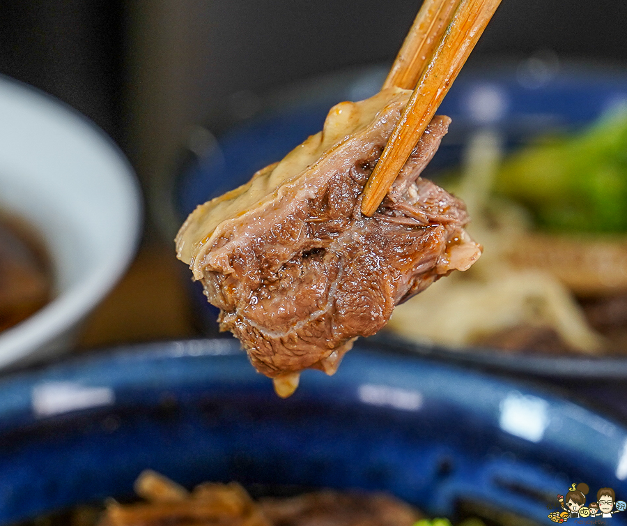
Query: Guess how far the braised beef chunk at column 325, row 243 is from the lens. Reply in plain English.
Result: Along the camera's viewing axis, the braised beef chunk at column 325, row 243 is 0.195 m out.
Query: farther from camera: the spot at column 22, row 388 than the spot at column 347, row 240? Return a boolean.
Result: true
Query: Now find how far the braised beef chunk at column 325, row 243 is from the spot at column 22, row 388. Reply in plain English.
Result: Measured point to point, the spot at column 22, row 388 and the braised beef chunk at column 325, row 243 are 0.090 m apart.
